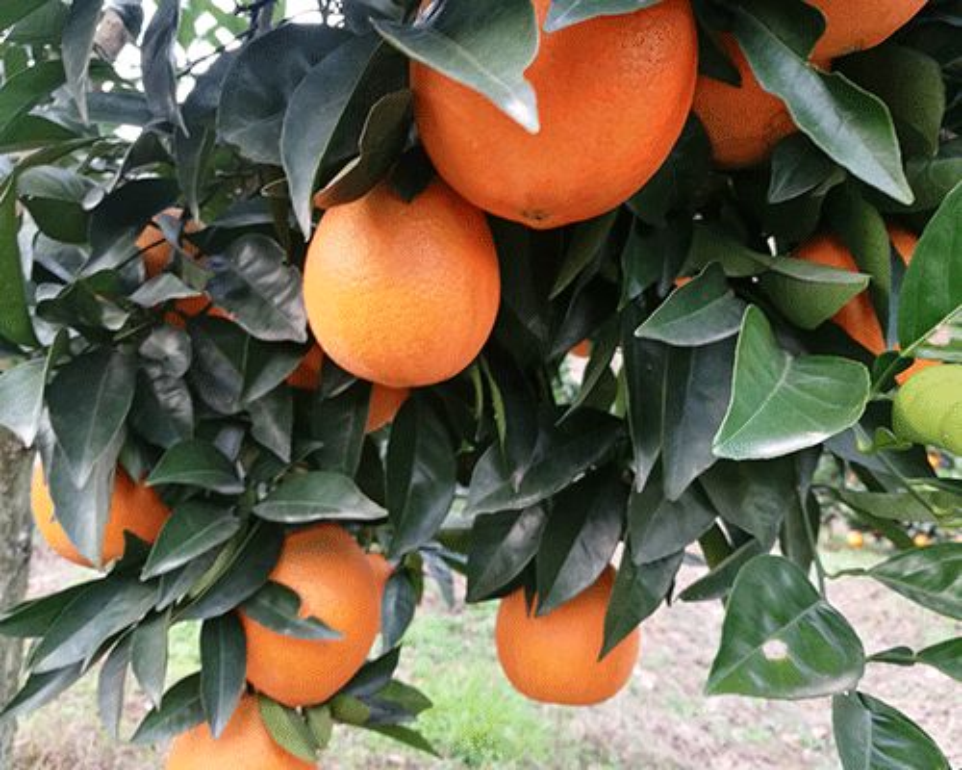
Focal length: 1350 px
Question: Before I do anything, I need to know how wide the small orange in shade at (403,285) is.
Answer: 7.8 cm

Question: Before I do anything, I need to know how wide the glossy leaf at (784,638) is.
Answer: 4.5 cm

Question: What's the straight distance from the small orange in shade at (403,285) over to the green leaf at (331,114)?
Answer: 8.4 cm

